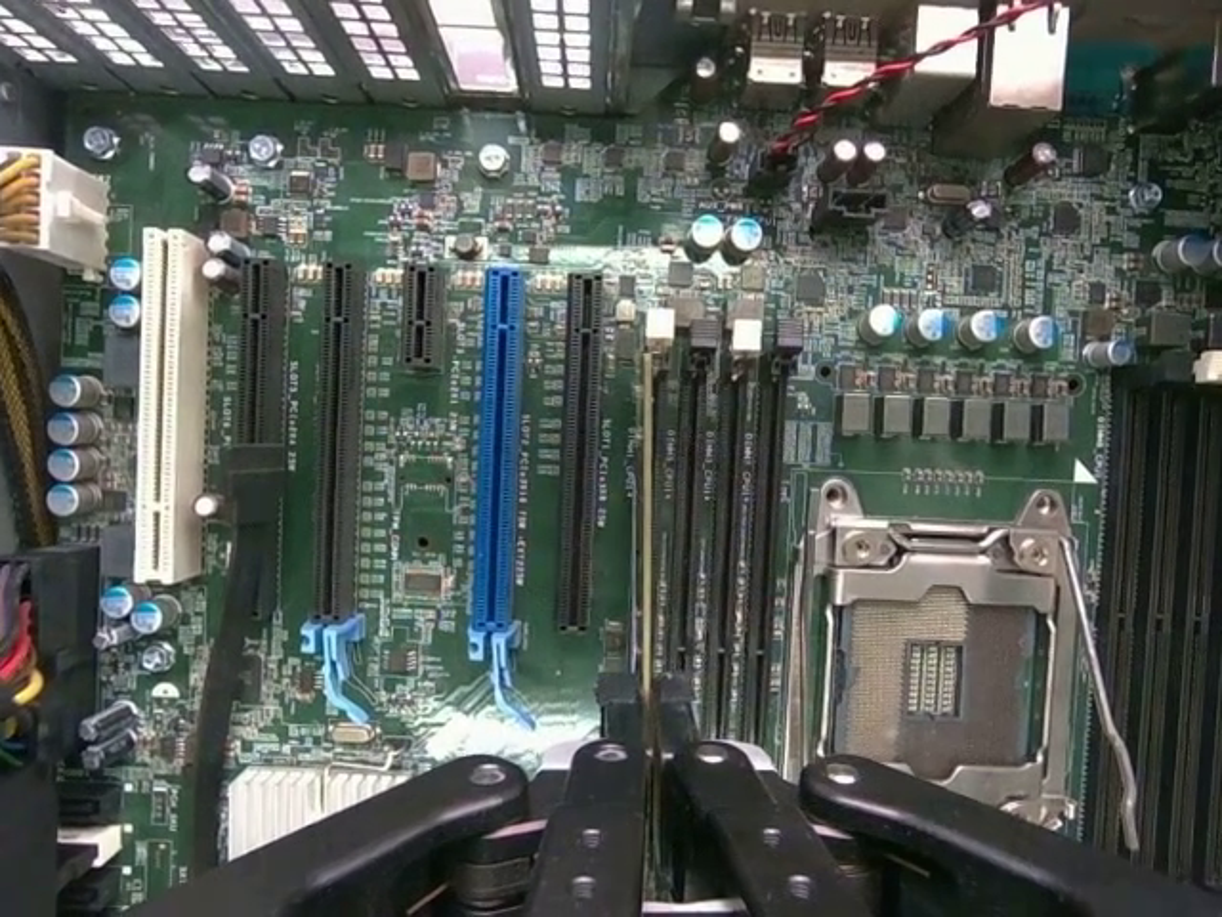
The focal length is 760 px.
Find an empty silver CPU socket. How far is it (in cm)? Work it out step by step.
Position in the image: (936, 660)
Edge pixels: (826, 648), (1076, 659)
Size in pixels = √((1076 − 826)² + (659 − 648)²) = 250 px
True size ≈ 6.8 cm
Distance from the camera = focal length × true size / size in pixels = 760 × 6.8 / 250 = 20.7 cm
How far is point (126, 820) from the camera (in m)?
0.197
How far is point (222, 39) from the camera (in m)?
0.164
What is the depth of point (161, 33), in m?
0.162
